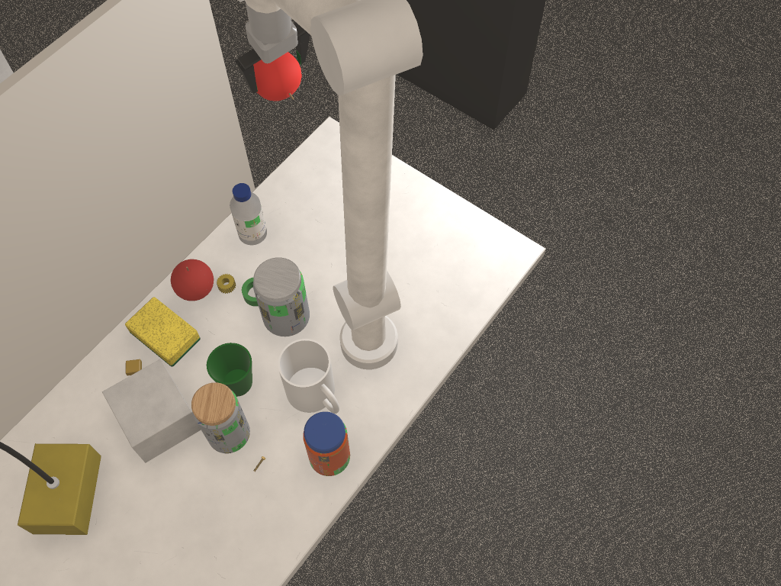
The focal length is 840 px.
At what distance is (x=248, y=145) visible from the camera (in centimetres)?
272.0

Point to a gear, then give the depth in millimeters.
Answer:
[226, 287], 1452 millimeters

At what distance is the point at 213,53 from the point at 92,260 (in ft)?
1.67

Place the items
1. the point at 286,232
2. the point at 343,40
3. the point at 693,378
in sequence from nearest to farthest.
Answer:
the point at 343,40, the point at 286,232, the point at 693,378

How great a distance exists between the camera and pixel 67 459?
1.26 metres

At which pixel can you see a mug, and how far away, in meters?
(306, 370), 1.392 meters

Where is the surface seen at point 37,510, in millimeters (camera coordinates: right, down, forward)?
(-514, 317, 1222)

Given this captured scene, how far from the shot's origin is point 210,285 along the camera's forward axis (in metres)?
1.43

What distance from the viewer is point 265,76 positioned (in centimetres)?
118.4

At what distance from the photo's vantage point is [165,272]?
205.7 centimetres

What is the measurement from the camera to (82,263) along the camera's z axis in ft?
5.80

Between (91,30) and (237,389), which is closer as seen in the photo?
(237,389)

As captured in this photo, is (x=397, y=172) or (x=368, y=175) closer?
(x=368, y=175)

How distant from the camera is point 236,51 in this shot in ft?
9.56

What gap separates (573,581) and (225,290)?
3.960 feet

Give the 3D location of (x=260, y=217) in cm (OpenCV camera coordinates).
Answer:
(-22.7, -13.1, 146.0)

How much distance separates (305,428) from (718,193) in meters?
1.90

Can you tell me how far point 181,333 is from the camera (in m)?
1.39

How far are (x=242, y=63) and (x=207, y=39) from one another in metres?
0.65
